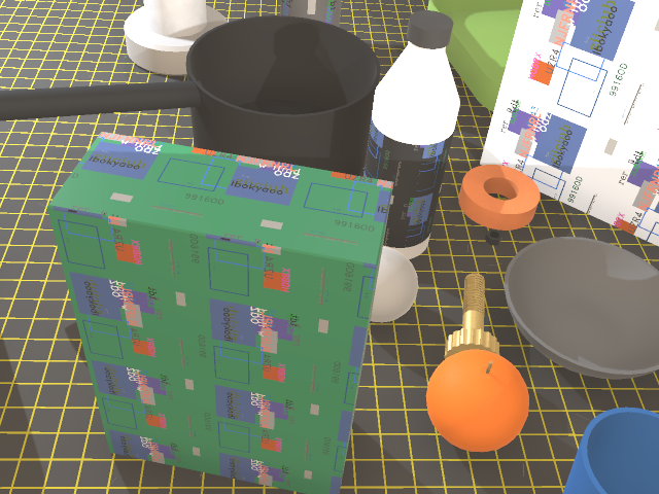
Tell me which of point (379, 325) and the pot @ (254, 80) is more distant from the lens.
The pot @ (254, 80).
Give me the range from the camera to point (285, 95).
764 mm.
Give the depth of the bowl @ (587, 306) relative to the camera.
587 mm.
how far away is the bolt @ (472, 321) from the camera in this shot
537 mm.
